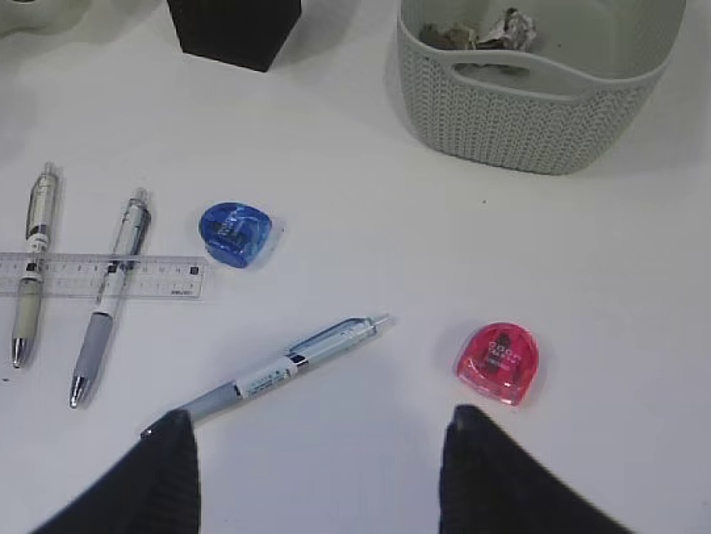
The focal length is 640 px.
If the pink sharpener gets towed away from the middle of the image, which side goes last, right or left? left
For the pink sharpener to be deleted by the crop, which half of the frame should be trimmed off, left or right? right
